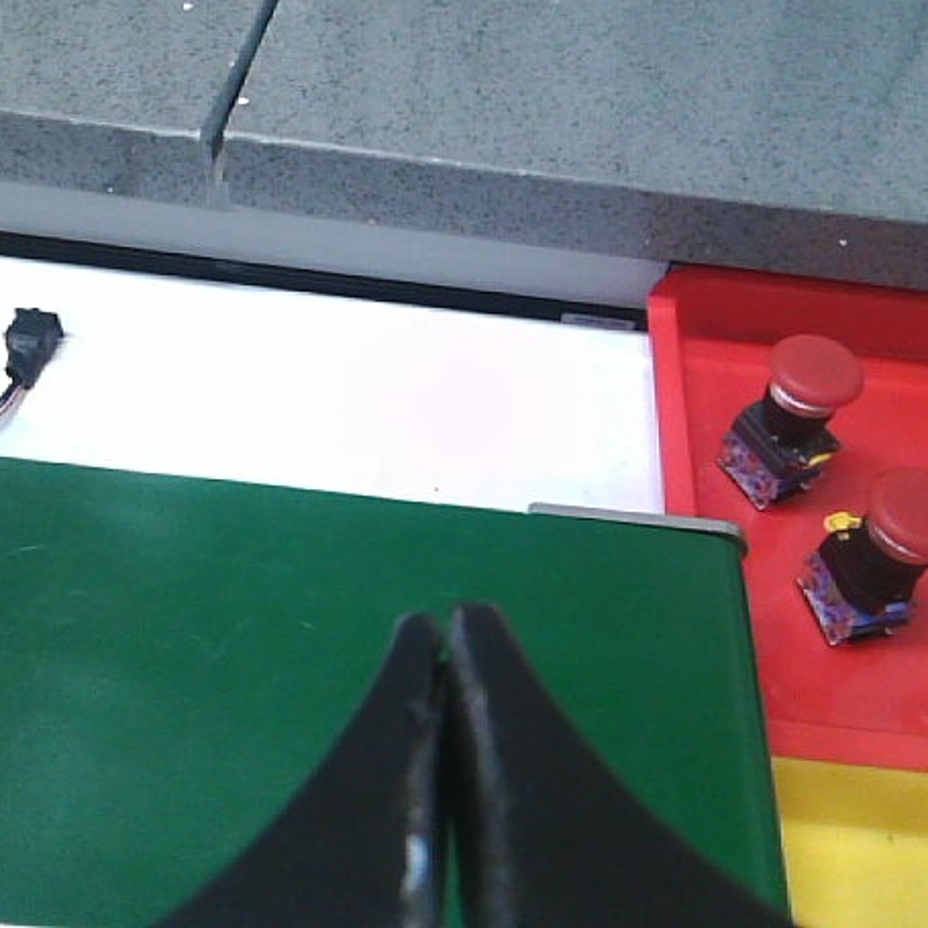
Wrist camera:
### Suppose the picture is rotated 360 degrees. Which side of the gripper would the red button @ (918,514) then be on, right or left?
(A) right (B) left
(A) right

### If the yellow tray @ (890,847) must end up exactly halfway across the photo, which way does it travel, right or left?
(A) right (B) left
(B) left

